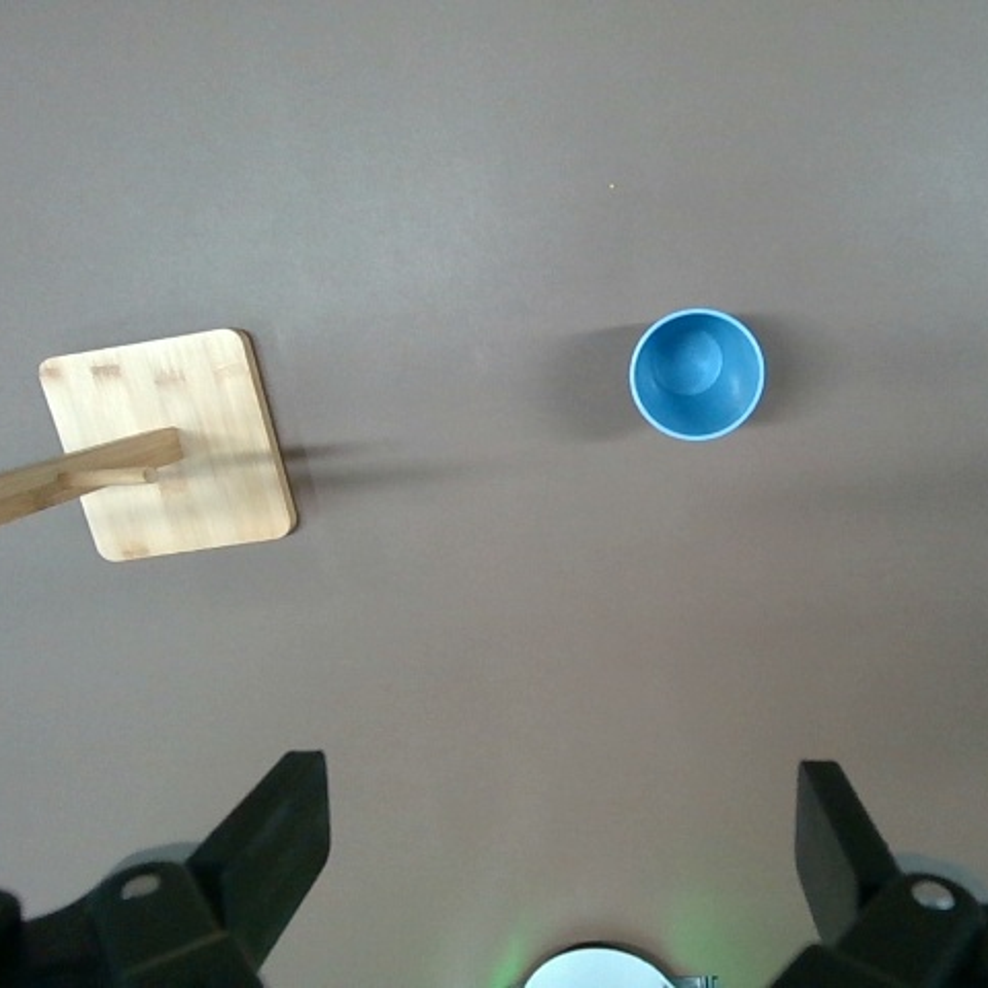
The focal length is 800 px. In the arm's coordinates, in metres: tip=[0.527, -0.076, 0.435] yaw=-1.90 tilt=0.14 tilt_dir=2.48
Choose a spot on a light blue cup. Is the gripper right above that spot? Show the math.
Light blue cup: pixel (696, 365)
Going straight down, the gripper lands at: (626, 457)
Error right in the image ≈ 0.051 m
Error up in the image ≈ 0.067 m
Image right, in the arm's axes = (cos(yaw), sin(yaw)) = (cos(-1.90), sin(-1.90)) = (-0.323, -0.946)
Image up, in the arm's axes = (-sin(yaw), cos(yaw)) = (0.946, -0.323)
Move = error right × image right + error up × image up = 0.051 × (-0.323, -0.946) + 0.067 × (0.946, -0.323) = (0.047, -0.070) m
Goal = tip + move = (0.527, -0.076) + (0.047, -0.070) = (0.574, -0.146) m
Length of the move = √(0.047² + (-0.070)²) = 0.084 m
Lined up (within 0.02 m)? 0.084 ≥ 0.02, so no
